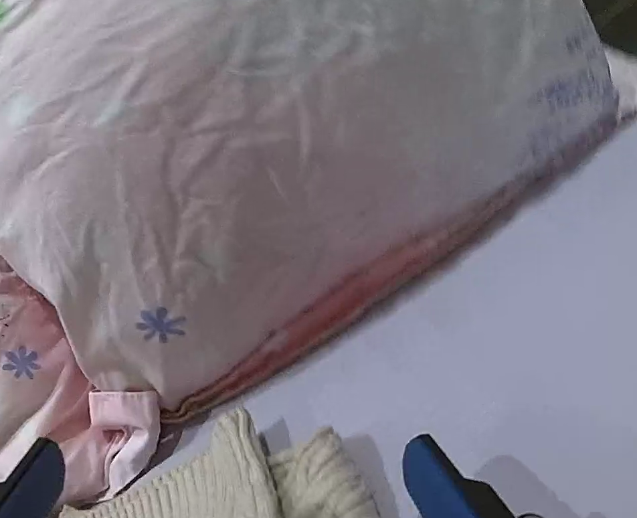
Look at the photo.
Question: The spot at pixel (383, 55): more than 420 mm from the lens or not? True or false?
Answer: false

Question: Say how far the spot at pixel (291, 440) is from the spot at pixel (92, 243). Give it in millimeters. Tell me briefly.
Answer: approx 159 mm

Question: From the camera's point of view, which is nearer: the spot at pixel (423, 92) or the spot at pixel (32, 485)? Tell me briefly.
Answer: The spot at pixel (32, 485) is the nearer one.

